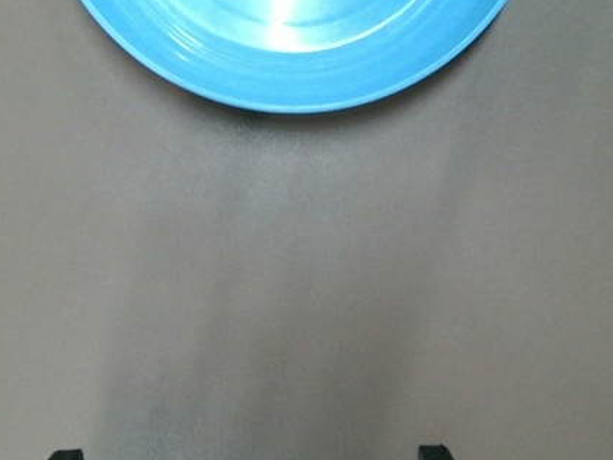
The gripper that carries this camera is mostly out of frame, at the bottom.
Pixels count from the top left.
forward gripper travel left to the blue plate at column 262, row 3 (metres):
0.089
jaw alignment to the blue plate at column 262, row 3 (metres):
0.000 to the right, then 0.153 up
